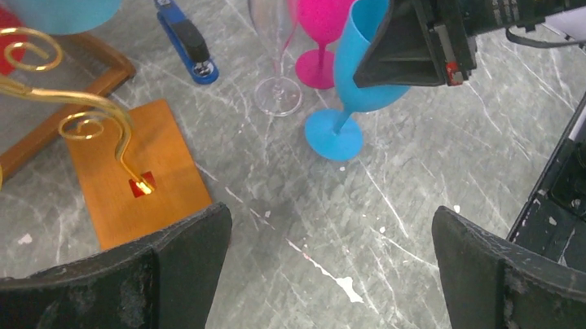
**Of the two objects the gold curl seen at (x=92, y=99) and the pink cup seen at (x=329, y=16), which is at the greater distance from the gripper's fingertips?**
the pink cup

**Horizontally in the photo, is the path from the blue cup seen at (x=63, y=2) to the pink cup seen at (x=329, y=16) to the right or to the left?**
right

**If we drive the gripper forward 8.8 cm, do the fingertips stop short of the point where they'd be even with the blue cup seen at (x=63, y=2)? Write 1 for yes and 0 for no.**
1

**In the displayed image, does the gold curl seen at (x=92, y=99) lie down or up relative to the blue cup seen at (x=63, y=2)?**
down

